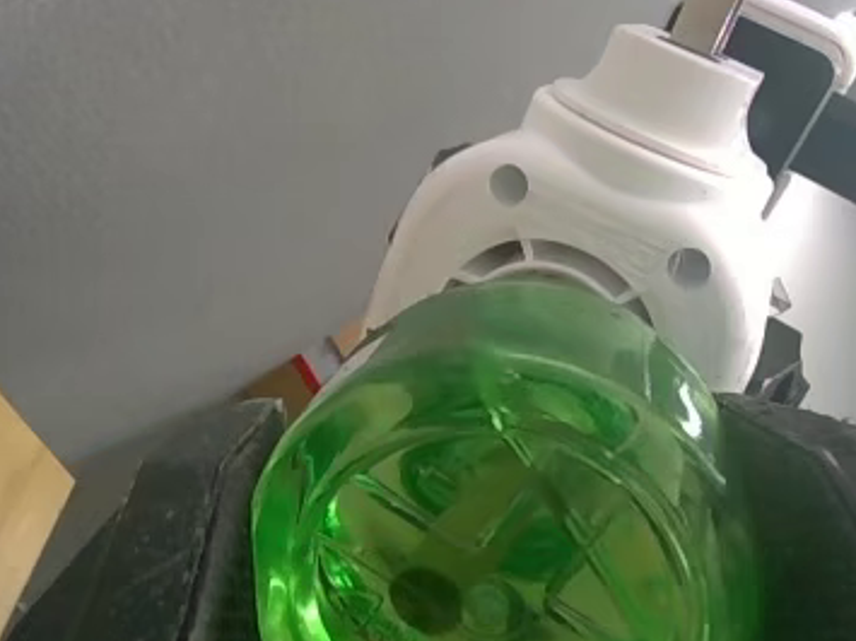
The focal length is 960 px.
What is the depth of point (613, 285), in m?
0.125
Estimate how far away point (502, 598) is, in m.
0.083
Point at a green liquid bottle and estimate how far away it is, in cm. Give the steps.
Location: (505, 572)
Edges: (260, 600), (737, 504)
Size in pixels = √((737 - 260)² + (600 - 504)²) = 487 px
Actual size ≈ 4.1 cm
Distance from the camera = focal length × actual size / size in pixels = 960 × 4.1 / 487 = 8.1 cm
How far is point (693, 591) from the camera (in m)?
0.077
